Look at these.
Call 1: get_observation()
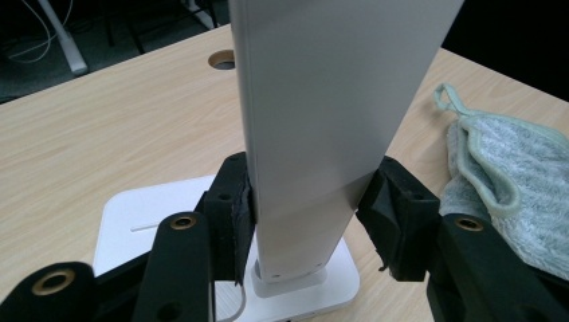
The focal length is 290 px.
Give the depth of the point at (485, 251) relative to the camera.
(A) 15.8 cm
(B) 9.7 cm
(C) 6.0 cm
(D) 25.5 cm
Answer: (C) 6.0 cm
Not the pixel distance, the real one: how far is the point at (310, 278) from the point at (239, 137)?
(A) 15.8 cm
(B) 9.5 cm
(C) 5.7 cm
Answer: (A) 15.8 cm
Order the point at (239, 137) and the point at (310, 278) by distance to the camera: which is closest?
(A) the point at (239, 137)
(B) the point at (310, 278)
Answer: (B) the point at (310, 278)
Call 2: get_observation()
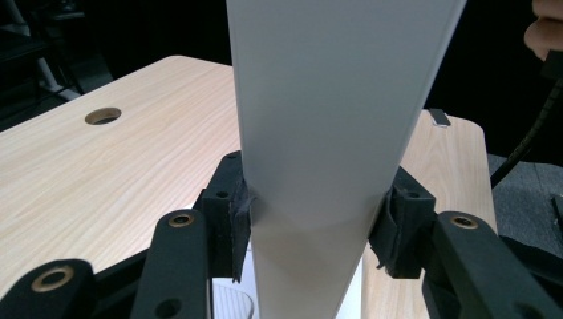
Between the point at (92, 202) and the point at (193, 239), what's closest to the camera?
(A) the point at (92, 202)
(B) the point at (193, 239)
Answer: (B) the point at (193, 239)
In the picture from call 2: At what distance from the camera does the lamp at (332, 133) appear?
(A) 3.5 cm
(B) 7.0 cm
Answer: (B) 7.0 cm
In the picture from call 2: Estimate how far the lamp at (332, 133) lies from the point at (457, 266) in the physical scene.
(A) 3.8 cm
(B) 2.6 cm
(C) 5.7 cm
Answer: (A) 3.8 cm
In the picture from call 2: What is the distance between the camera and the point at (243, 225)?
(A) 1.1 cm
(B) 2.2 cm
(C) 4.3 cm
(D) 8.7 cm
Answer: (D) 8.7 cm
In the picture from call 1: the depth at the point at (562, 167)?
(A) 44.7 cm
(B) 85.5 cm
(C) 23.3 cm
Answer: (C) 23.3 cm
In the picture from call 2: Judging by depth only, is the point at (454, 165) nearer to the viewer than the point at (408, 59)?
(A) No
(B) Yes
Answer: (A) No
